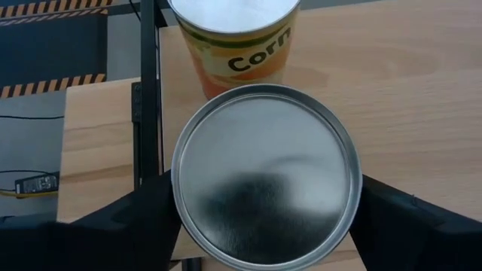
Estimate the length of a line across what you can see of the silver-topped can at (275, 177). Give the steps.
Real size: about 6.6 cm
Edge pixels: (171, 177), (362, 177)
Size in the image = 362 - 171 = 191 px
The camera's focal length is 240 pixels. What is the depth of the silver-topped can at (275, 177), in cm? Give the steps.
Distance from the camera = focal length * real size / size in the image = 240 * 6.6 / 191 = 8.3 cm
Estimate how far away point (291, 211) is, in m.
0.08
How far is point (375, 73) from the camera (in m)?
0.20
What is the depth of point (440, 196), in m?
0.17
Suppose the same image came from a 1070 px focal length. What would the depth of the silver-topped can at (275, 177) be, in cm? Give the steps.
Distance from the camera = focal length * real size / size in the image = 1070 * 6.6 / 191 = 37.0 cm
